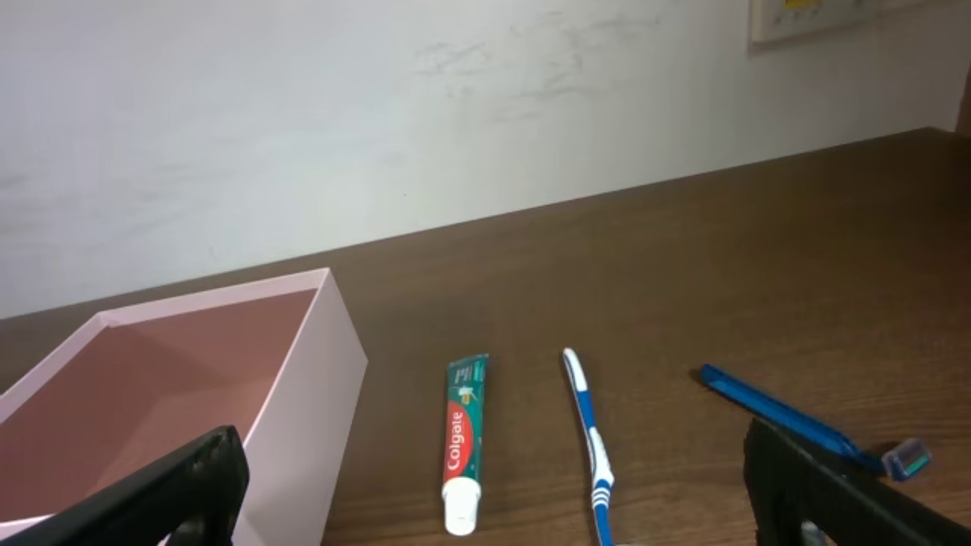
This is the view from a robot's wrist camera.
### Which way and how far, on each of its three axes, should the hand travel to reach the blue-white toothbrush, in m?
0.06 to the right / 0.14 down / 0.12 forward

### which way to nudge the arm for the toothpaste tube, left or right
left

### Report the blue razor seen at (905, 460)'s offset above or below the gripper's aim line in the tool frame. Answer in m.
0.11 down

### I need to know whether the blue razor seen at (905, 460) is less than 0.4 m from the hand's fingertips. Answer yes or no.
yes

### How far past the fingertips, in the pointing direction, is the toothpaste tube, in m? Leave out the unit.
0.22

